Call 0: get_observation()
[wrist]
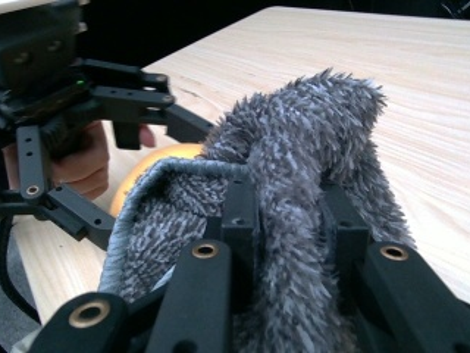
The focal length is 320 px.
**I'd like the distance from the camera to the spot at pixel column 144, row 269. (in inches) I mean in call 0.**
4 inches

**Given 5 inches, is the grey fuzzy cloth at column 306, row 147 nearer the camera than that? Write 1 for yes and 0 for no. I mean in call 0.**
1

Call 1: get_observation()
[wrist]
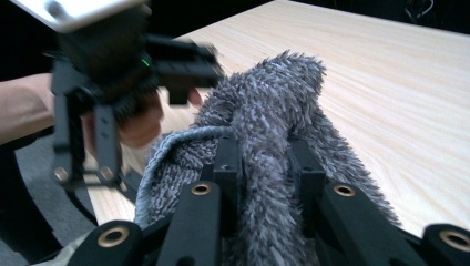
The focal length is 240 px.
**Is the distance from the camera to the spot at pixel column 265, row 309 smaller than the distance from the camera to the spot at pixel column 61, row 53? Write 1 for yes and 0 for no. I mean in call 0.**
1

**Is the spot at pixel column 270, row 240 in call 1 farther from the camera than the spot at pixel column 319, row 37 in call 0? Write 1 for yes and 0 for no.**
0

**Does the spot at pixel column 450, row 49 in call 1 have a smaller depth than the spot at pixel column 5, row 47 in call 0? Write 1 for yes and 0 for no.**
0

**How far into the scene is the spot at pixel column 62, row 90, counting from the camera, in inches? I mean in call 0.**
8 inches

